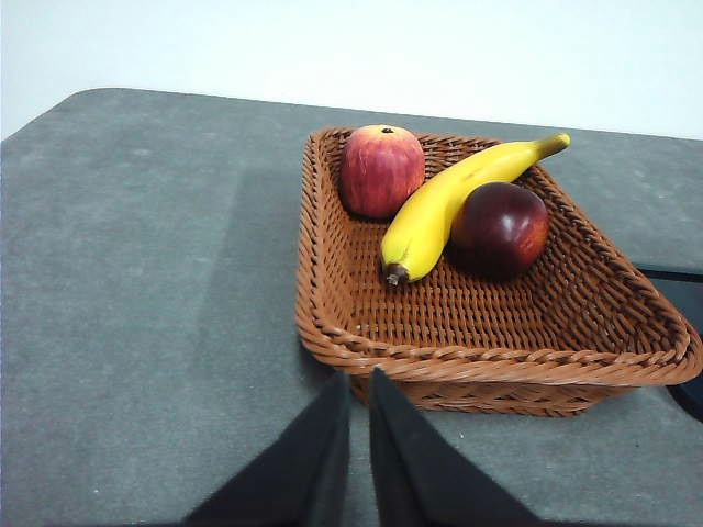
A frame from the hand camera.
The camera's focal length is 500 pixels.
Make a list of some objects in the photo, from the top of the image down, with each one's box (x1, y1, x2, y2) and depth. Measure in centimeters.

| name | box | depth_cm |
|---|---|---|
| red apple | [341, 124, 425, 220] | 37.9 |
| brown wicker basket | [295, 128, 703, 415] | 29.9 |
| yellow banana | [381, 133, 570, 285] | 32.8 |
| red apple | [449, 182, 549, 280] | 32.8 |

